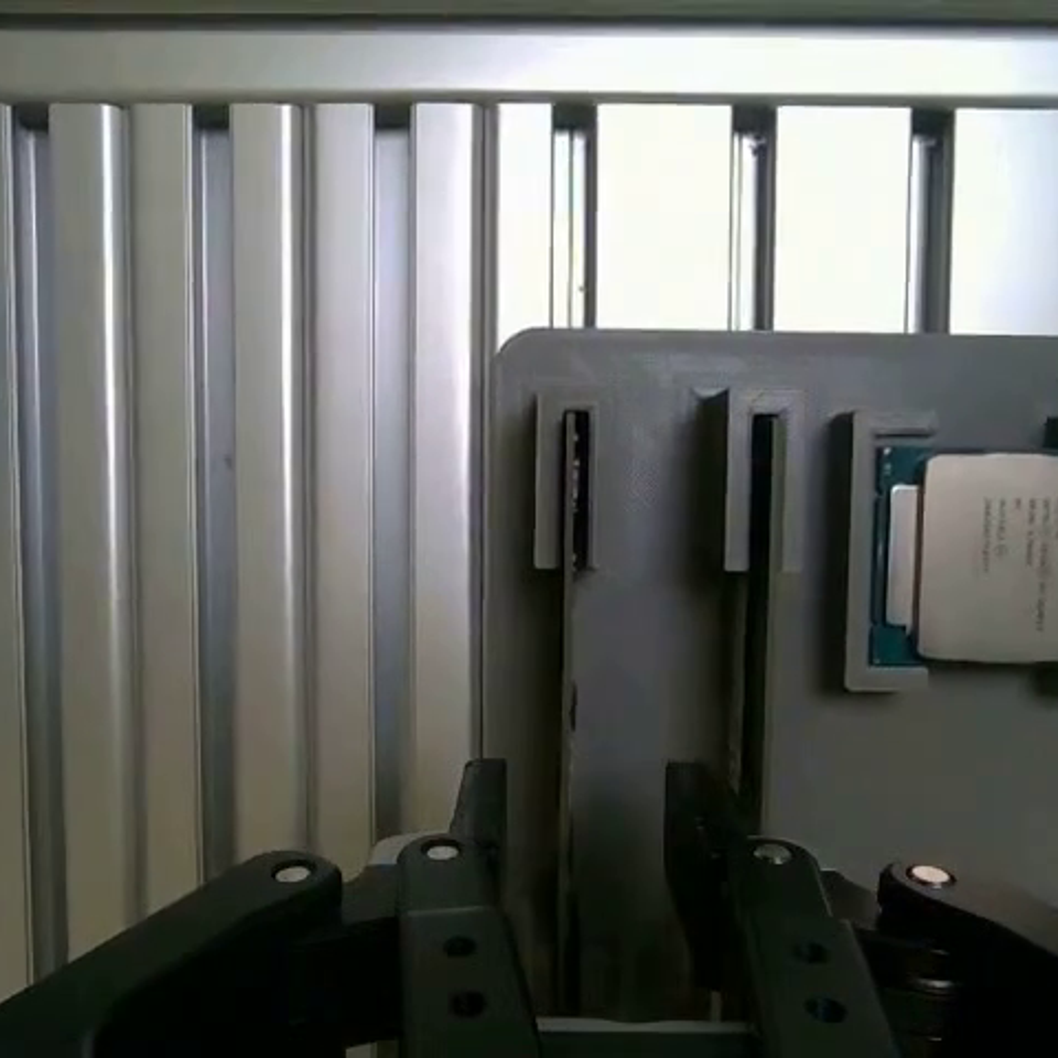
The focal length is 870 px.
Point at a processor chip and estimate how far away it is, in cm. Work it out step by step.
Position in the image: (1010, 519)
Edges: (1010, 455), (1010, 662)
Size in the image = 662 − 455 = 207 px
Physical size ≈ 4.2 cm
Distance from the camera = focal length × physical size / size in the image = 870 × 4.2 / 207 = 17.7 cm
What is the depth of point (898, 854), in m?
0.190
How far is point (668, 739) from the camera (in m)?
0.190
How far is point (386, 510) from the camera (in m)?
0.198
